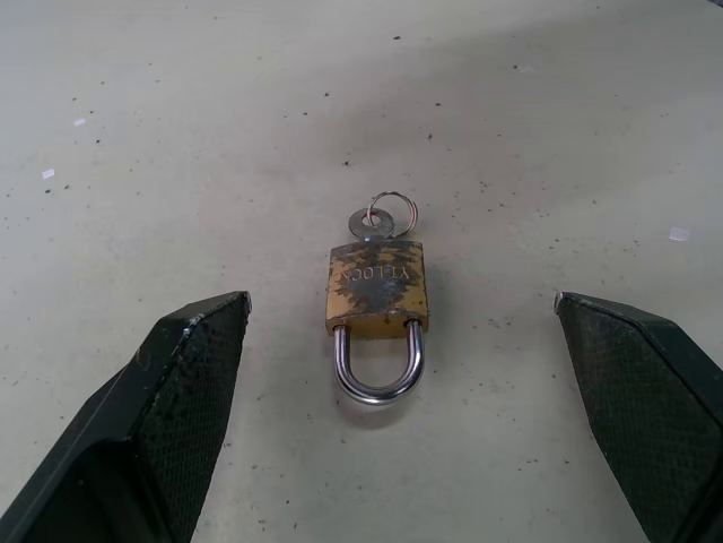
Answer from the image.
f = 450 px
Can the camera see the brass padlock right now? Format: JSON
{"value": true}

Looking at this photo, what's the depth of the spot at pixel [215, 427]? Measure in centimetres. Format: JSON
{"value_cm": 8.5}

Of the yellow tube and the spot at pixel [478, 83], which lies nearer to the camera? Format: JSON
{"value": null}

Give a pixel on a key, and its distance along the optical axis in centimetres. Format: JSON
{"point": [369, 230], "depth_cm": 12.0}

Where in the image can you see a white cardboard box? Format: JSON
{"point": null}

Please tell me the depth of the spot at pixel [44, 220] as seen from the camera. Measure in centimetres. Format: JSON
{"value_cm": 13.9}

